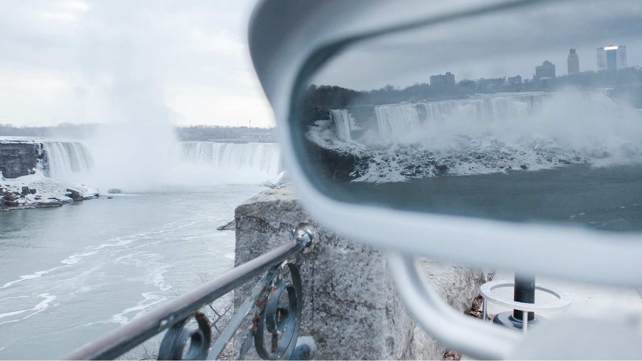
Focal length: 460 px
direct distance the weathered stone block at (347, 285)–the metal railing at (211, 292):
45.9 cm
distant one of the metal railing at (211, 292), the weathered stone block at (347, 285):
The weathered stone block
